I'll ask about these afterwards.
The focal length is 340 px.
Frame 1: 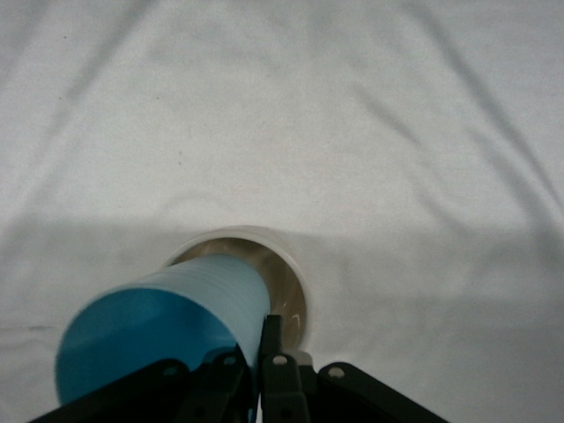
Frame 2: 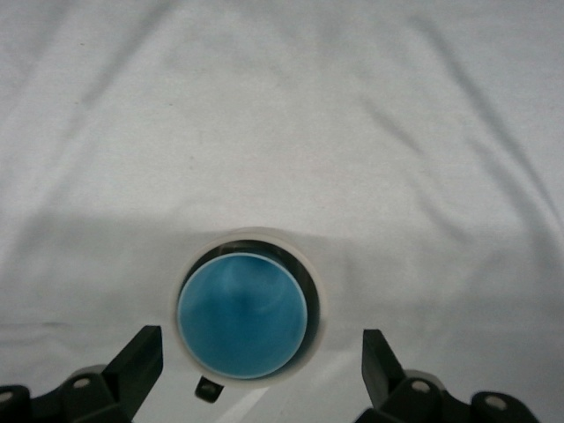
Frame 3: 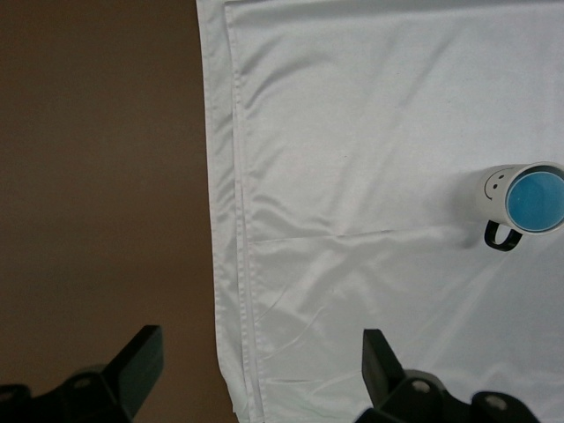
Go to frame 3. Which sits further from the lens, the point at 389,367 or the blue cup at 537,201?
The blue cup at 537,201.
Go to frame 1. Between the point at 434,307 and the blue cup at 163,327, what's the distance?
208 millimeters.
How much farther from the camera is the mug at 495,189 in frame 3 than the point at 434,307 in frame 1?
177 millimeters.
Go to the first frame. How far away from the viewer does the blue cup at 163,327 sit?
181 millimeters.
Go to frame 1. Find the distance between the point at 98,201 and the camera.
272 millimeters.
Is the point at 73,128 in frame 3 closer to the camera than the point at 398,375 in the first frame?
No.
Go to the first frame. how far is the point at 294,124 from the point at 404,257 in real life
137 millimeters.
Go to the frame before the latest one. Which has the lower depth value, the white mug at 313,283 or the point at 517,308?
The white mug at 313,283.
